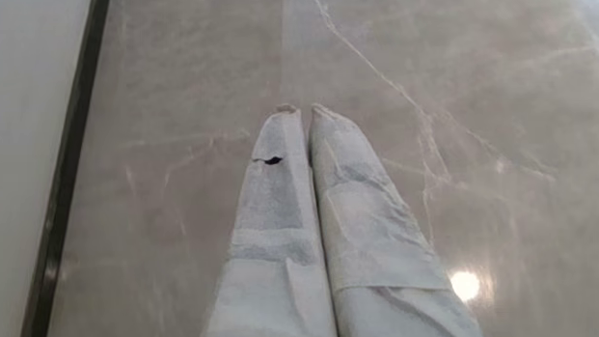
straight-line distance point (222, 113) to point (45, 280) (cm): 31.2
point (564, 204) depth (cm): 81.4
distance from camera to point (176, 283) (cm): 74.7
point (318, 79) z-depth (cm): 87.9
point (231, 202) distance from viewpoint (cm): 79.1
